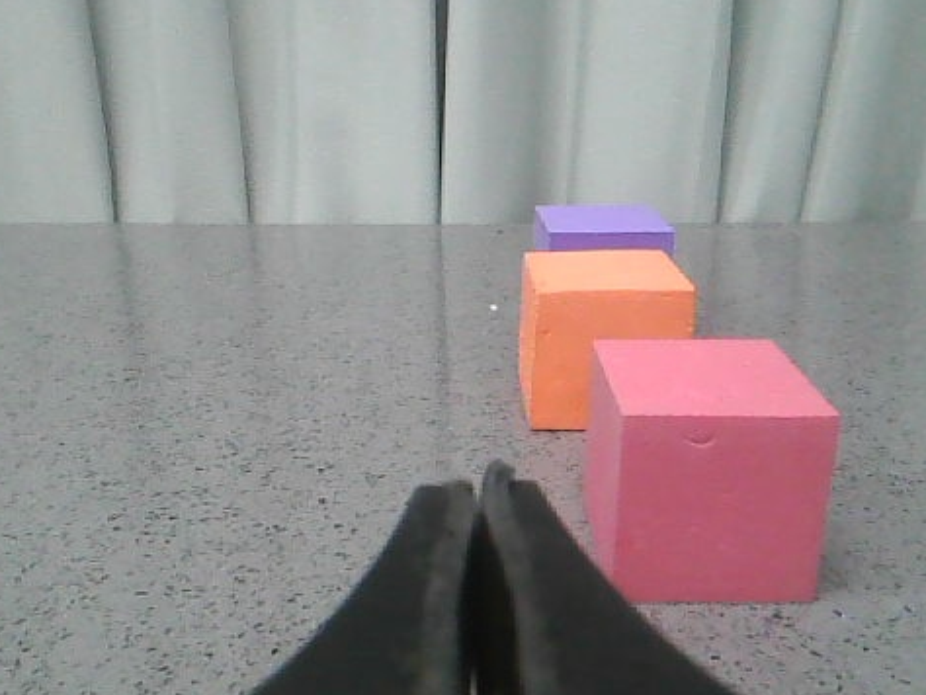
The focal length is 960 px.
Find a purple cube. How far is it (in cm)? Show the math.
Location: (561, 225)
Endpoints: (535, 224), (672, 230)
Apparent size = √((672 - 535)² + (230 - 224)²) = 137 px
Physical size ≈ 6.7 cm
Depth = focal length · physical size / apparent size = 960 · 6.7 / 137 = 46.9 cm
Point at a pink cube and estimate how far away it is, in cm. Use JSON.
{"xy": [714, 436], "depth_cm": 26.3}
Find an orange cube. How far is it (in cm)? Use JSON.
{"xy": [583, 297], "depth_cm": 37.0}
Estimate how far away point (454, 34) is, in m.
0.688
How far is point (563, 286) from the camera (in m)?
0.377
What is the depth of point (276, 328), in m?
0.507
